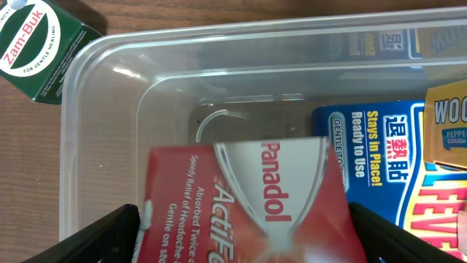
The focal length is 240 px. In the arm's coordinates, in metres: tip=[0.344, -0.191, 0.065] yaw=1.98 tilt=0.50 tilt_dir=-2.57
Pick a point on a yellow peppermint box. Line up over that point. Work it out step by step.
Yellow peppermint box: at (445, 119)
Where the gripper would land: (233, 216)
Gap right in the picture ~ 0.100 m
Gap up in the picture ~ 0.042 m
Picture right, in the arm's axes = (cos(yaw), sin(yaw)) = (cos(1.98), sin(1.98)) = (-0.398, 0.917)
Picture up, in the arm's axes = (-sin(yaw), cos(yaw)) = (-0.917, -0.398)
Move = gap right * picture right + gap up * picture up = 0.100 * (-0.398, 0.917) + 0.042 * (-0.917, -0.398) = (-0.078, 0.075) m
Goal = tip + move = (0.344, -0.191) + (-0.078, 0.075) = (0.266, -0.116) m
Distance to move = sqrt((-0.078)**2 + 0.075**2) = 0.108 m
Lined up before moving (within 0.02 m)? 0.108 >= 0.02, so no
